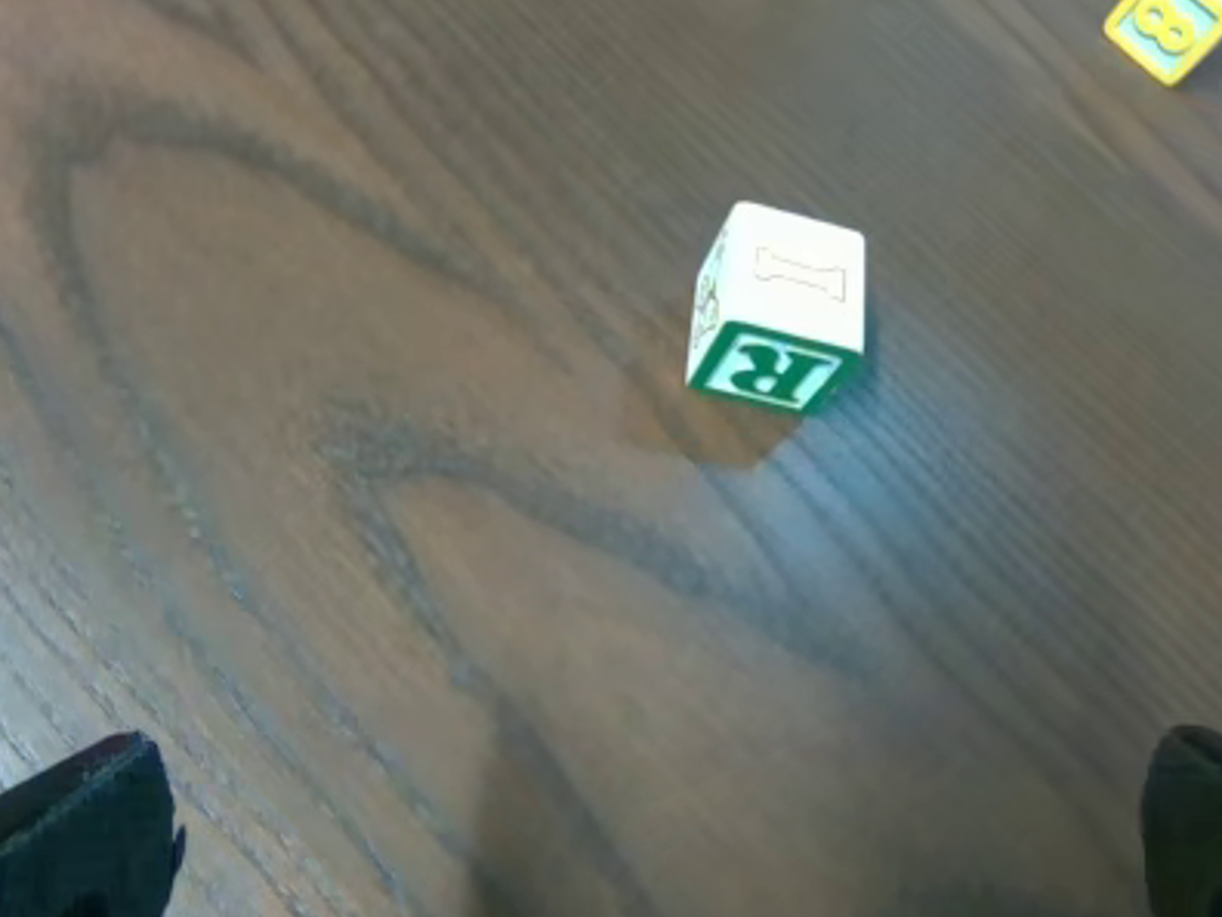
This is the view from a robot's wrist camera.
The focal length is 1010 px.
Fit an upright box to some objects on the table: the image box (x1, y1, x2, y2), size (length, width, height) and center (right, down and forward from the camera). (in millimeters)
- white toy block: [688, 201, 867, 414], [33, 32, 30], [33, -29, 215] mm

